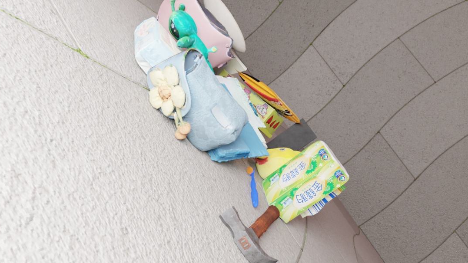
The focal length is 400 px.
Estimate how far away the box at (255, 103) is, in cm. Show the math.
Opposite edges: (222, 69), (271, 137)
Actual size ≈ 25.3 cm
Size in pixels = √((271 − 222)² + (137 − 69)²) = 84 px
Depth = focal length × actual size ÷ size in pixels = 400 × 25.3 ÷ 84 = 120.5 cm
